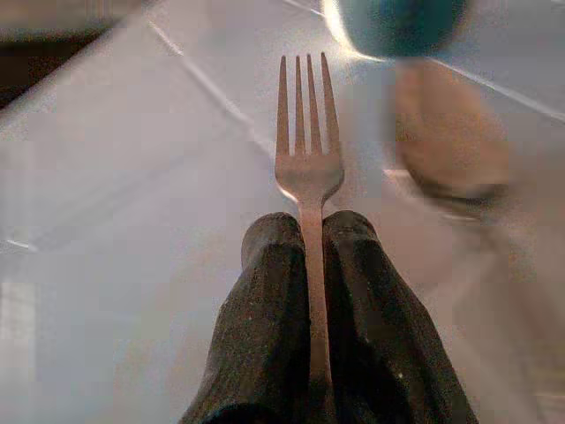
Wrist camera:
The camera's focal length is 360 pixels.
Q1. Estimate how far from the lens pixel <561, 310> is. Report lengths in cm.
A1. That's 8.9 centimetres.

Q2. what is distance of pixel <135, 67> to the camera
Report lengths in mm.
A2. Roughly 248 millimetres from the viewpoint.

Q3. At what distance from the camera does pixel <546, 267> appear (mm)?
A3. Its depth is about 96 millimetres.

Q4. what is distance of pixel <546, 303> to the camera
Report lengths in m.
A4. Maybe 0.090 metres.

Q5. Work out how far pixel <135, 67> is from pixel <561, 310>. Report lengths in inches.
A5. 10.5 inches or so.

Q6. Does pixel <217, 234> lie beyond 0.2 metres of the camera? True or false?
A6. False

